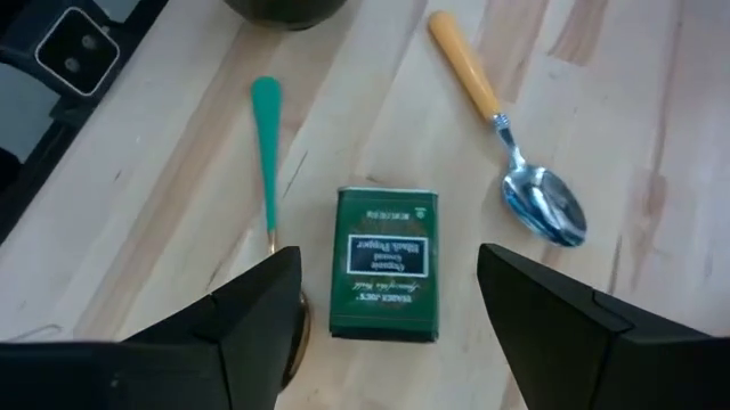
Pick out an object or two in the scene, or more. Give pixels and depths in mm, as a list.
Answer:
- small green tin (387, 264): 200 mm

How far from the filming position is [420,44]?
0.902 ft

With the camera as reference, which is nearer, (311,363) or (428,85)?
(311,363)

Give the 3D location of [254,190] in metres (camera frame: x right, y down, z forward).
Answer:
(-0.070, -0.008, 0.243)

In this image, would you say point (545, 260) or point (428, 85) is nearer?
point (545, 260)

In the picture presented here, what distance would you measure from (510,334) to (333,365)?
0.489 feet

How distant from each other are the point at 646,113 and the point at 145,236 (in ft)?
1.147

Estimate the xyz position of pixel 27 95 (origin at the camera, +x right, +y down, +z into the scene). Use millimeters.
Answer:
(-230, -74, 253)

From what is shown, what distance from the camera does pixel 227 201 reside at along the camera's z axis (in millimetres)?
241

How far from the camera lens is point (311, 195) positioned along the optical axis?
242 mm

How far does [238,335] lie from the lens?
0.064 m

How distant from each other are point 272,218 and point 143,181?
91mm

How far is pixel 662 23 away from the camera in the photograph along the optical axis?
28.2cm

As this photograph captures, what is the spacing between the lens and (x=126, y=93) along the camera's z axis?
26.2 cm

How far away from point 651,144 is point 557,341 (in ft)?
0.832

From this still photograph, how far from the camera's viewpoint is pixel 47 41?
215mm

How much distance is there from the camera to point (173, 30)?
0.277 metres

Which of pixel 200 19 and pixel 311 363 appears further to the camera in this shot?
pixel 200 19
